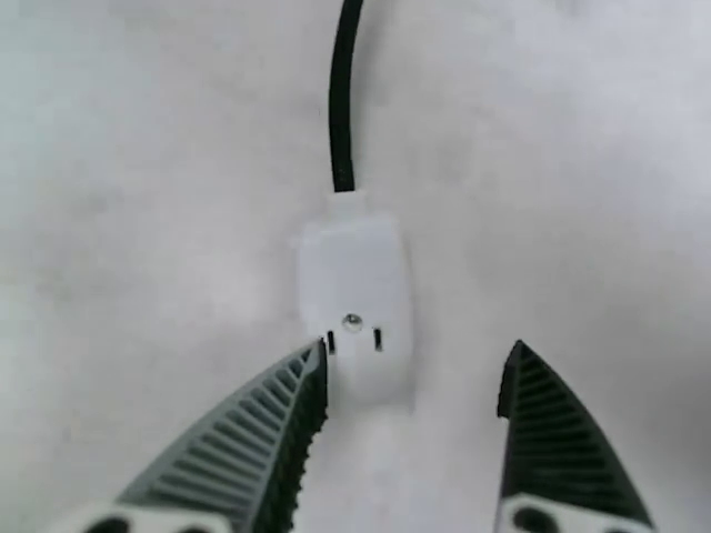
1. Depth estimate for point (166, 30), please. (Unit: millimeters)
approx. 117mm
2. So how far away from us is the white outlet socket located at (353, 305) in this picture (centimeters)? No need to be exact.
approx. 14cm
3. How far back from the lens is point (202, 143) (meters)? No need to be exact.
approx. 0.13m
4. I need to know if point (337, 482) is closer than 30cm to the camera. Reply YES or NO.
YES
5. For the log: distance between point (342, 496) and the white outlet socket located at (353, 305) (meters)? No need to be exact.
approx. 0.07m
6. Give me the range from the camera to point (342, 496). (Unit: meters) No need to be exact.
approx. 0.17m
